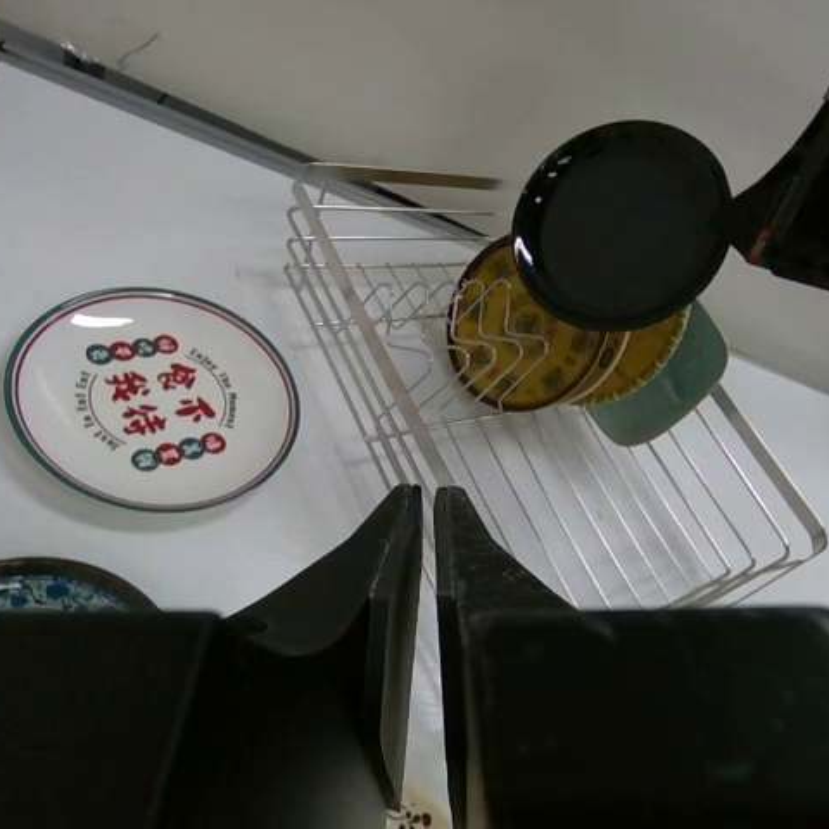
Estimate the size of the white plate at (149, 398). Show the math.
True size ~ 17.5 cm
Edges: (6, 399), (297, 399)
Apparent size = 297 - 6 = 291 px
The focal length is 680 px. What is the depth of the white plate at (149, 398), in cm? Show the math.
Depth = focal length * true size / apparent size = 680 * 17.5 / 291 = 40.9 cm
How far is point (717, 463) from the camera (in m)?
0.698
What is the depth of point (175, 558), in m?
0.395
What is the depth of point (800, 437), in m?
0.803
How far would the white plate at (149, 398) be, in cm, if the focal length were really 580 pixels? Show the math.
Depth = focal length * true size / apparent size = 580 * 17.5 / 291 = 34.9 cm
